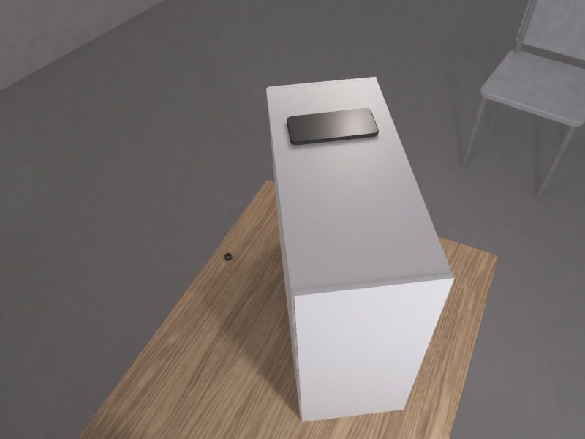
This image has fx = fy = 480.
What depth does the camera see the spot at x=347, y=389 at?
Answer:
Maybe 91 centimetres.
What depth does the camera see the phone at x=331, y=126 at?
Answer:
Maybe 86 centimetres.
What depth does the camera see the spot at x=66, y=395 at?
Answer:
Maybe 178 centimetres.
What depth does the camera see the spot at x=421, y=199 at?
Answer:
Maybe 75 centimetres.
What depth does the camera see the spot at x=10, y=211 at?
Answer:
Maybe 240 centimetres.
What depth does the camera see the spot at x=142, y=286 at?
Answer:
Maybe 208 centimetres.
